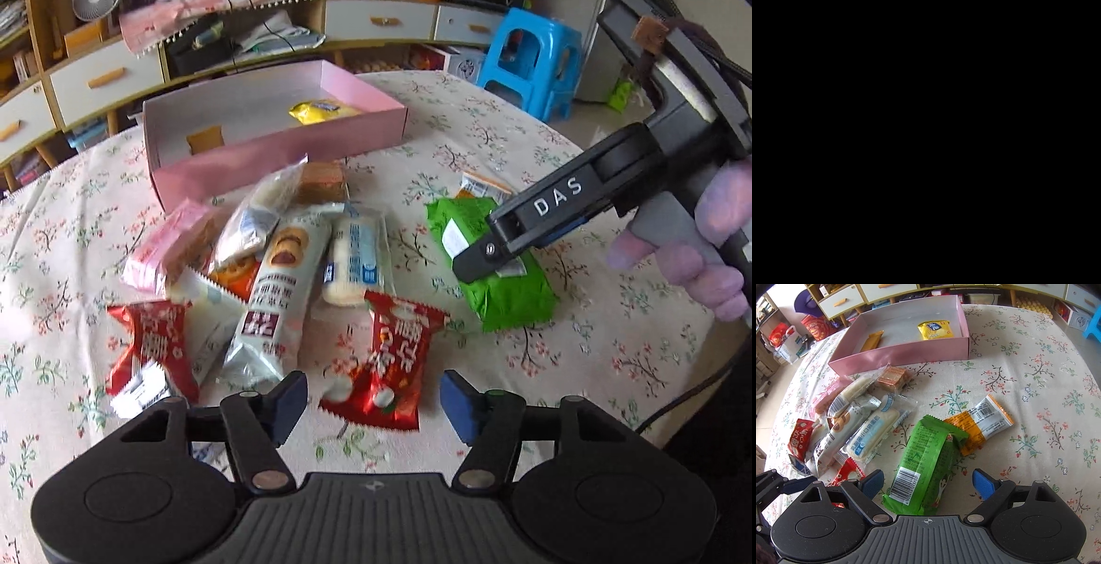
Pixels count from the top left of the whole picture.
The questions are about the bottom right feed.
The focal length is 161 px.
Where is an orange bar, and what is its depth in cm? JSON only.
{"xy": [872, 341], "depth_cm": 28.2}
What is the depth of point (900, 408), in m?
0.22
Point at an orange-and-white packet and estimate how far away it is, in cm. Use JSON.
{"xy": [984, 422], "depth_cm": 17.7}
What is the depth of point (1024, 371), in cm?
20.7
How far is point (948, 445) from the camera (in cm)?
15.1
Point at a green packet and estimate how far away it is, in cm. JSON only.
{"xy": [926, 458], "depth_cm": 14.5}
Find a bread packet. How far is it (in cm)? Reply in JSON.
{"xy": [872, 432], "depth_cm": 19.3}
